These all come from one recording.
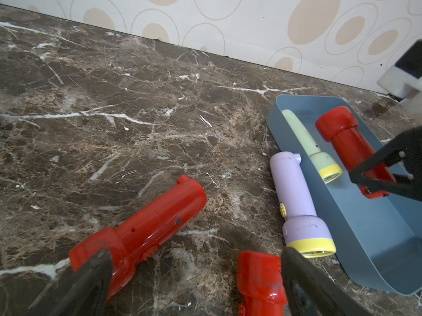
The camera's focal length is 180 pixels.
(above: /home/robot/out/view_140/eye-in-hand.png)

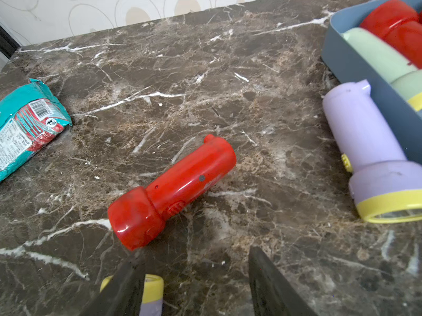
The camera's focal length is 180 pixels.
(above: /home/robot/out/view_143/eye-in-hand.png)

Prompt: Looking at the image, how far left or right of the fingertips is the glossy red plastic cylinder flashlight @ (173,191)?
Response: Something like 2.0 cm to the left.

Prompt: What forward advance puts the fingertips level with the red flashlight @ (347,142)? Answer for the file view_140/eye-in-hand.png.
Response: Approximately 16.4 cm.

